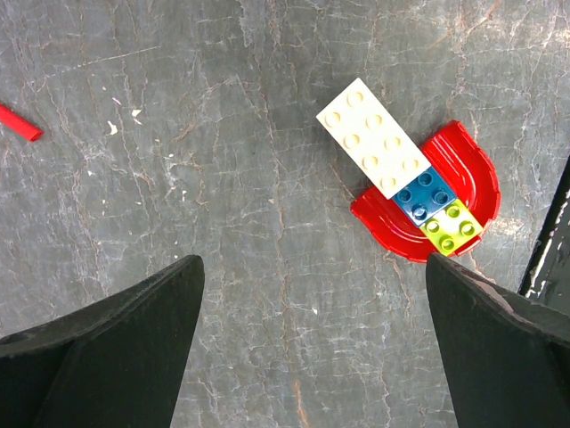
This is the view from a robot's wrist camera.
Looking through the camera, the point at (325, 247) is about 12.6 inches away.
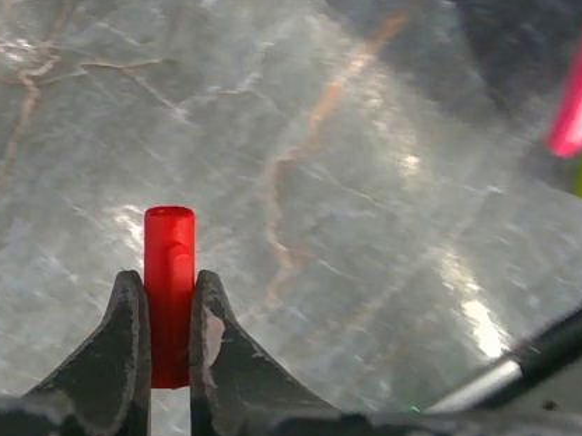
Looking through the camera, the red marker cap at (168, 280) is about 4.8 inches away.
